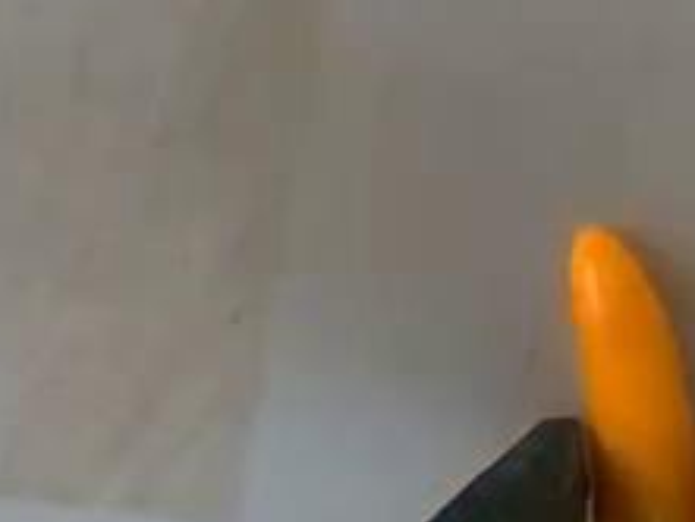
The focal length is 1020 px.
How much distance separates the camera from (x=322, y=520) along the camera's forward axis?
12.1 centimetres

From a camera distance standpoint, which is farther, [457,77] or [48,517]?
[48,517]

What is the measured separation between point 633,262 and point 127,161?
0.165 ft

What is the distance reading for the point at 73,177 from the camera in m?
0.11

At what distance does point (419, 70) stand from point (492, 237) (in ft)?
0.06

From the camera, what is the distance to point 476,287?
0.11 metres

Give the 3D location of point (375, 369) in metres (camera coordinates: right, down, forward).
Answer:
(0.003, 0.012, 0.112)

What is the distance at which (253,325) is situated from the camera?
0.11 m

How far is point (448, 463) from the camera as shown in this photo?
0.384ft

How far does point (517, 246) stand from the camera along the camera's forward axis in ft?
0.34

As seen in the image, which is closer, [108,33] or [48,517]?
[108,33]

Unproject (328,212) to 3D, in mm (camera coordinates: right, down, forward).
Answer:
(-1, -5, 105)

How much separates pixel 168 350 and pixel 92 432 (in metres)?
0.01

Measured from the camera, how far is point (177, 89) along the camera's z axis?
101 mm

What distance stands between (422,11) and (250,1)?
0.051 feet

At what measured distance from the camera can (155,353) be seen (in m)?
0.11

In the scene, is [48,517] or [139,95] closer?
[139,95]

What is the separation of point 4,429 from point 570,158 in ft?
0.22

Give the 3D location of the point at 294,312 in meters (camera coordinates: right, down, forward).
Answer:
(-0.005, 0.005, 0.110)

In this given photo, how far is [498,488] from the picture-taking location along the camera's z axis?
85mm

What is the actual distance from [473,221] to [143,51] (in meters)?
0.04
